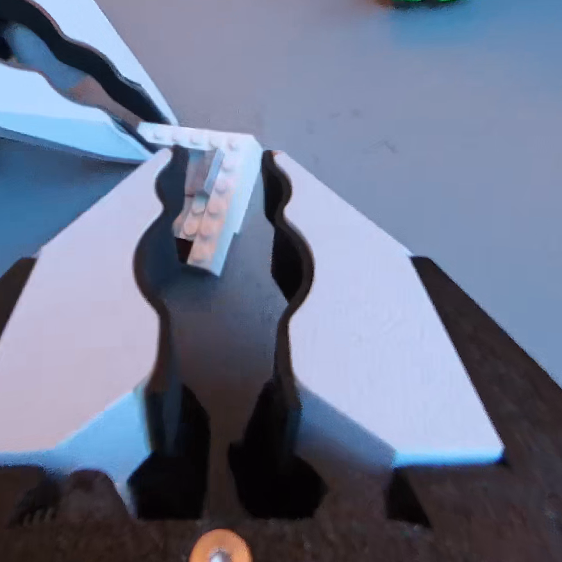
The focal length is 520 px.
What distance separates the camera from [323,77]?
0.595 feet

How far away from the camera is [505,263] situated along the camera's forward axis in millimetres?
148

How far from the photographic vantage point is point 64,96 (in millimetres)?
162

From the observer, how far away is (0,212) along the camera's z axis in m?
0.222

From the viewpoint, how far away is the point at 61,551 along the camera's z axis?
0.174ft

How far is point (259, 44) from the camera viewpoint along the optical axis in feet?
0.640

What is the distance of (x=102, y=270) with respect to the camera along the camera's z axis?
0.089 metres

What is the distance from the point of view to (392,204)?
162 mm

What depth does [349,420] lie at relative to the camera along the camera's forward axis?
71mm
